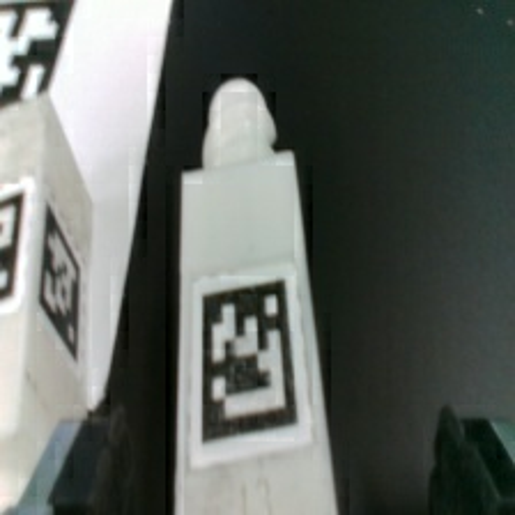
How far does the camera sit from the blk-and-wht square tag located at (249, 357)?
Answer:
Maybe 7.8 cm.
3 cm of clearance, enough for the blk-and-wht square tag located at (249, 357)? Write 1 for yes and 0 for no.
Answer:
1
